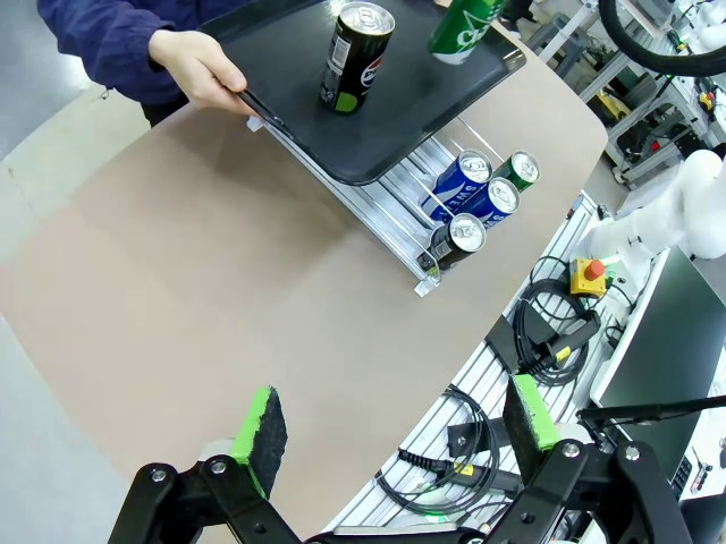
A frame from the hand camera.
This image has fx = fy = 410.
Prompt: Check whether the Pepsi can at pixel (x=467, y=175) measures more than 30 mm from side to side. Return a boolean.
Response: true

Prompt: Tell me the distance from the viewpoint to the rack.
Response: 617 mm

